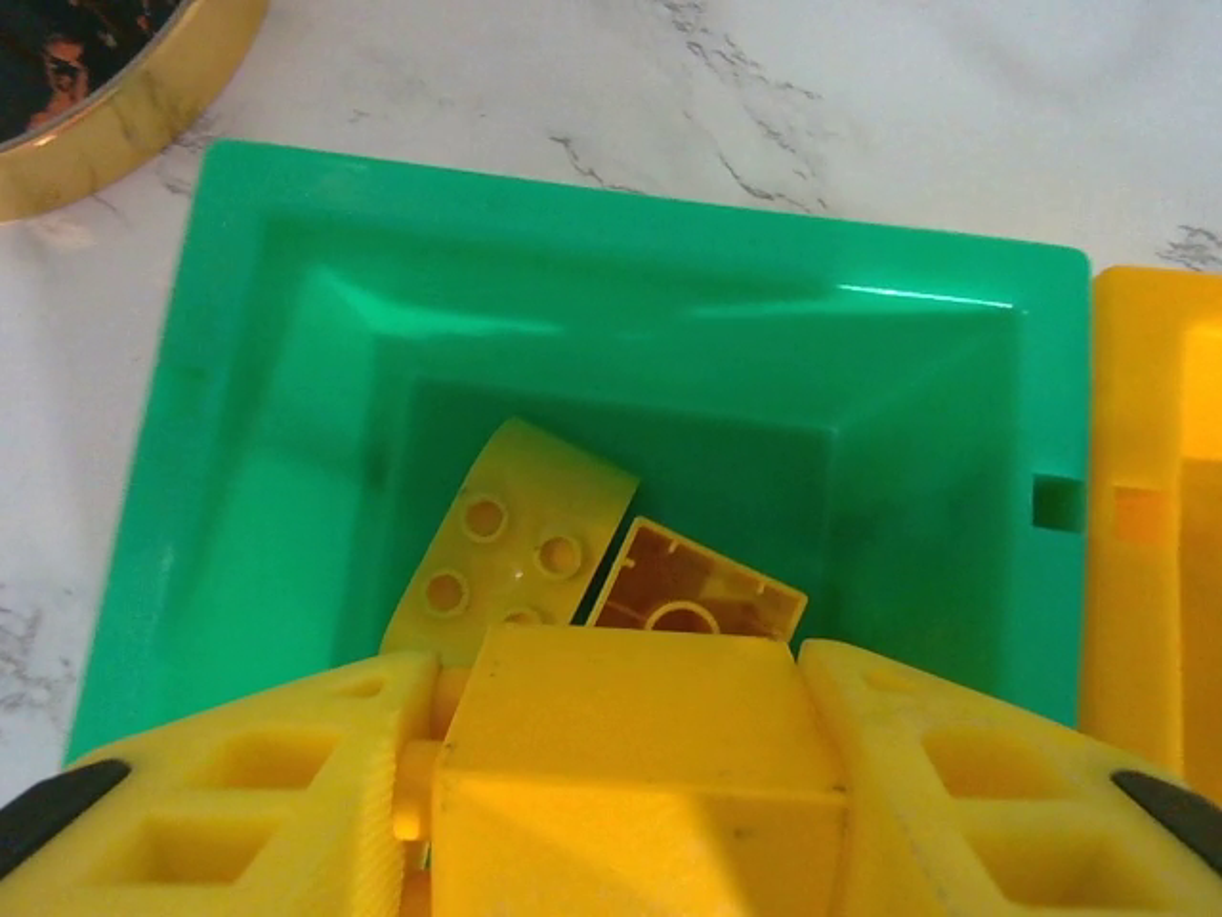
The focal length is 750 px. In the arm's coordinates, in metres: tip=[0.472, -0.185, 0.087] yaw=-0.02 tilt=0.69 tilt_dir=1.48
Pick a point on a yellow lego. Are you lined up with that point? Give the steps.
Yellow lego: pixel (524, 535)
Where the gripper would land if it went straight down: (616, 688)
Gap right in the image ~ -0.015 m
Gap up in the image ~ 0.023 m
Image right, in the arm's axes = (cos(yaw), sin(yaw)) = (cos(-0.02), sin(-0.02)) = (1.000, -0.020)
Image up, in the arm's axes = (-sin(yaw), cos(yaw)) = (0.020, 1.000)
Move = gap right * image right + gap up * image up = -0.015 * (1.000, -0.020) + 0.023 * (0.020, 1.000) = (-0.015, 0.023) m
New position = tip + move = (0.472, -0.185) + (-0.015, 0.023) = (0.457, -0.162) m
Distance to move = sqrt((-0.015)**2 + 0.023**2) = 0.027 m
Lined up (within 0.02 m)? 0.027 >= 0.02, so no
